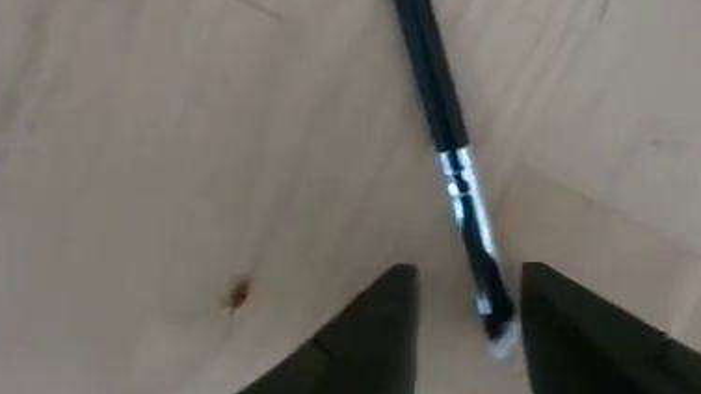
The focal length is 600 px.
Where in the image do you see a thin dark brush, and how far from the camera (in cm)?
(423,32), 8.3 cm

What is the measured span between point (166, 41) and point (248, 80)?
12 mm

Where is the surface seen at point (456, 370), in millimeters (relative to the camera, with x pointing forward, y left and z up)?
(95, -17, -27)

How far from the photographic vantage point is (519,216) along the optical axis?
9.0 cm

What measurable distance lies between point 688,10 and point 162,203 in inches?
3.18

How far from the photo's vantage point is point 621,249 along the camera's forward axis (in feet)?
0.302

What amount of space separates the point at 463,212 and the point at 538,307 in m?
0.018

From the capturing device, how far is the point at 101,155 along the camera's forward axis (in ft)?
0.279

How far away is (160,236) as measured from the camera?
0.289 feet

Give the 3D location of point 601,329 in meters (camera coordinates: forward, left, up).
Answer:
(0.075, -0.032, -0.017)

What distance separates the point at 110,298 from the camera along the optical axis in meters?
0.090

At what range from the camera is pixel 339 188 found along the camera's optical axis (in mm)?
88

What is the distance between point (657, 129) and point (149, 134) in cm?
7.4

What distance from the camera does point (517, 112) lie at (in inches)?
3.40

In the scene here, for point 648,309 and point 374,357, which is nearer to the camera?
point 374,357

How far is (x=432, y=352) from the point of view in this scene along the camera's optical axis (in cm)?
9.5

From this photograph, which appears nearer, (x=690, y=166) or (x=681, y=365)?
(x=681, y=365)
